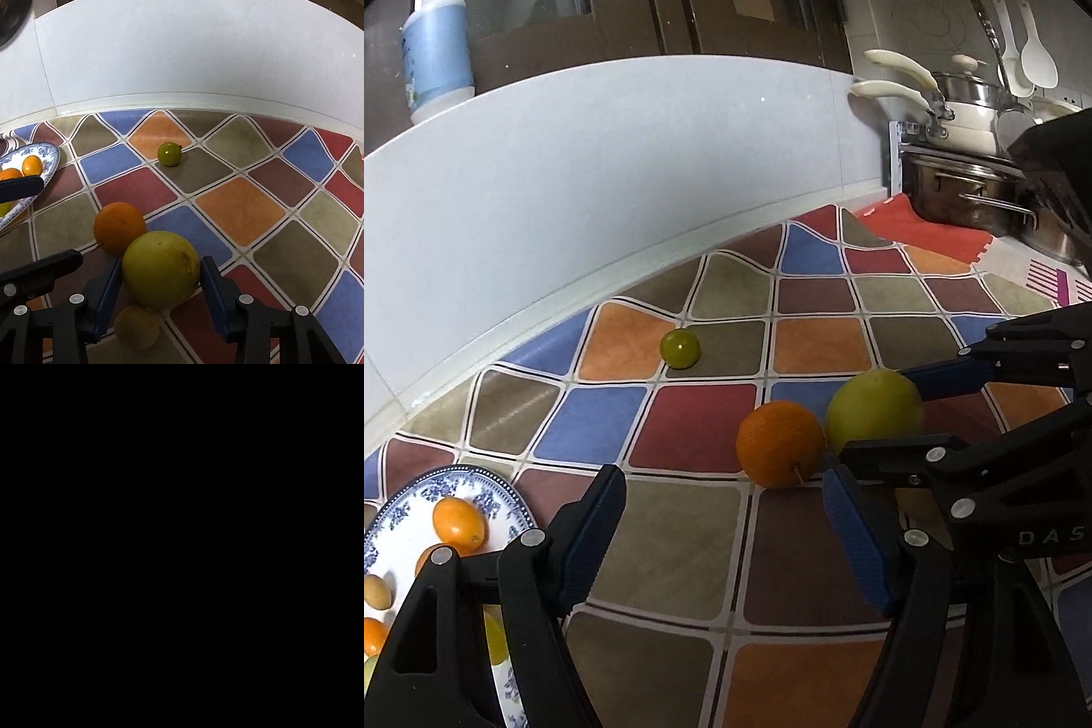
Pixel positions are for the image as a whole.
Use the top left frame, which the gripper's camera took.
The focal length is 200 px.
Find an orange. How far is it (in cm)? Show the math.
Position in the image: (119, 227)
Edge pixels: (98, 246), (136, 207)
Apparent span = √((136 - 98)² + (246 - 207)²) = 54 px
Real span ≈ 3.9 cm
Distance = focal length × real span / apparent span = 200 × 3.9 / 54 = 14.4 cm
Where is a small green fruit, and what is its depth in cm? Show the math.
Position in the image: (169, 153)
Edge pixels: (169, 141), (169, 167)
Apparent span = 167 - 141 = 26 px
Real span ≈ 2.9 cm
Distance = focal length × real span / apparent span = 200 × 2.9 / 26 = 22.3 cm
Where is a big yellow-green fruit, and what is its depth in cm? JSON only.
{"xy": [160, 269], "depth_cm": 9.9}
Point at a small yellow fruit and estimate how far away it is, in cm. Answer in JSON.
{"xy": [137, 327], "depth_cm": 9.6}
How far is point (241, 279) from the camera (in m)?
0.131
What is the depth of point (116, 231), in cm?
13.1
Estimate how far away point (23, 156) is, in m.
0.285
